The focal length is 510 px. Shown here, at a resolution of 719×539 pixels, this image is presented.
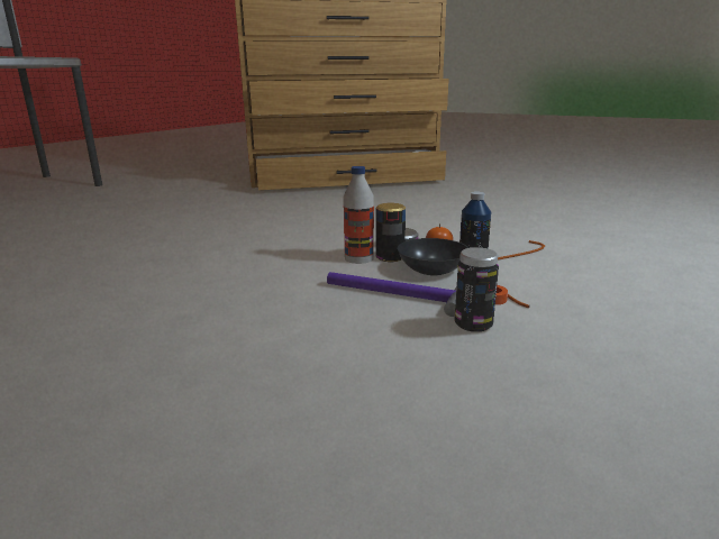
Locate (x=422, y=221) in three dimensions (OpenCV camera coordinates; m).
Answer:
(0.181, -0.136, 1.448)

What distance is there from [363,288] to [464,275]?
244 mm

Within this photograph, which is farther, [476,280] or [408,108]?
[408,108]

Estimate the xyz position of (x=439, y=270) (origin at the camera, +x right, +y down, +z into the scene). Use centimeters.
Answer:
(16.3, 0.1, 102.5)

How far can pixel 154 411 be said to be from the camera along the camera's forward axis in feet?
2.10

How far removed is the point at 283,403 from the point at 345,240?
0.54m

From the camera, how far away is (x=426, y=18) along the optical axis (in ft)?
5.98

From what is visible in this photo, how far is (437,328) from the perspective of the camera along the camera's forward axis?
33.11 inches

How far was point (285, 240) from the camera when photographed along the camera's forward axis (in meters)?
1.29

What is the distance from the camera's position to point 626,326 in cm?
84.2

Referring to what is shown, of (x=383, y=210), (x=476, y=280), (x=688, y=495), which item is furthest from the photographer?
(x=383, y=210)

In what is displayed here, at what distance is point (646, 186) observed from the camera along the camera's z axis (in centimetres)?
185.4

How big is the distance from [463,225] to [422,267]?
201 mm

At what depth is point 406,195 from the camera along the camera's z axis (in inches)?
69.15

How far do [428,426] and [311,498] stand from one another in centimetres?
17.0

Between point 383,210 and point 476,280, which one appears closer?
point 476,280

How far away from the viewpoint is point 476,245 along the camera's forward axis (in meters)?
1.16

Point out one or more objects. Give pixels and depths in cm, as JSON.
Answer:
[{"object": "bowl", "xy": [431, 252], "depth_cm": 114.0}, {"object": "bottle", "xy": [358, 219], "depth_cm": 109.5}, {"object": "jar", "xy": [476, 289], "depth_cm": 79.5}]
